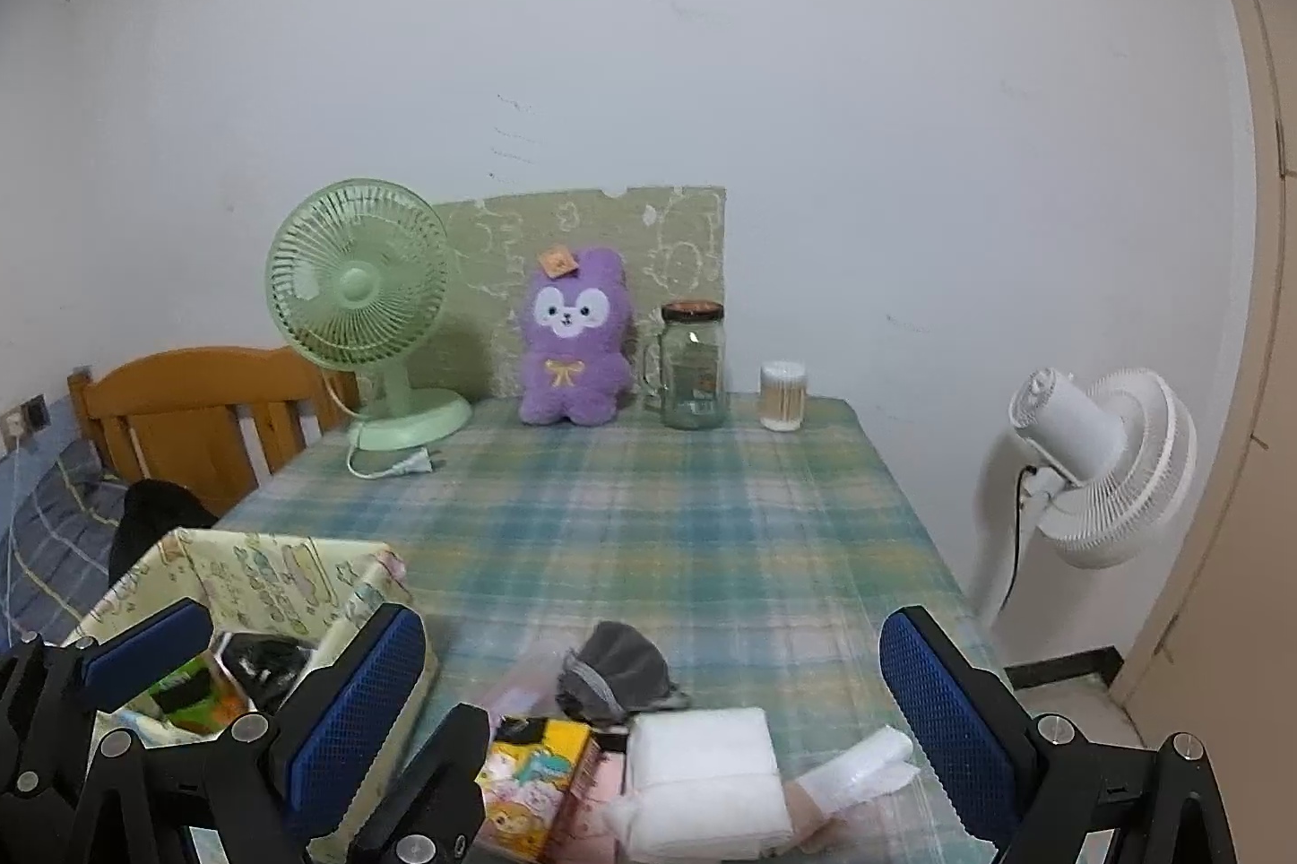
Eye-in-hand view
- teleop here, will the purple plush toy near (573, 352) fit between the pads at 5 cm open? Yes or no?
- no
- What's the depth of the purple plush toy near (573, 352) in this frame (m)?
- 0.636 m
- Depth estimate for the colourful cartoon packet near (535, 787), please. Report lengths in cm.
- 21.1 cm
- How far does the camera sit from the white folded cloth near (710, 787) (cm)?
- 21.4 cm
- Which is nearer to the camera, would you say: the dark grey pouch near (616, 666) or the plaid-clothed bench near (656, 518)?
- the dark grey pouch
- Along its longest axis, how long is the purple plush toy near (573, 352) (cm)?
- 21.4 cm
